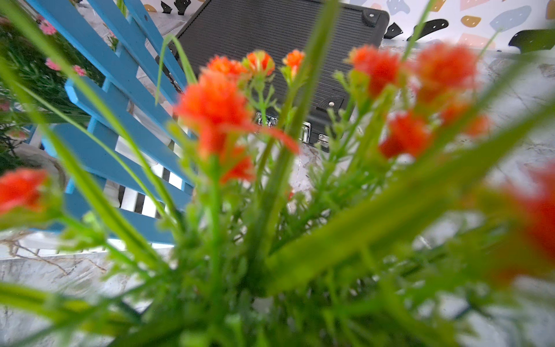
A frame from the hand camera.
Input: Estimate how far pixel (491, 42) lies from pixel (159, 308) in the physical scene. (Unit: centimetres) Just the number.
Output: 52.2
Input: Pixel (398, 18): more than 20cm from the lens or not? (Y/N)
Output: Y.
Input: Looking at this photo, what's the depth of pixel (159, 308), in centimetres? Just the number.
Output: 6.1
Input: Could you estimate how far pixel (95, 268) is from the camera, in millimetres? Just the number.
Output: 251
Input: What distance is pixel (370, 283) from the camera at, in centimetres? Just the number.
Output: 6.2
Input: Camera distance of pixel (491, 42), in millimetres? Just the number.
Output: 315
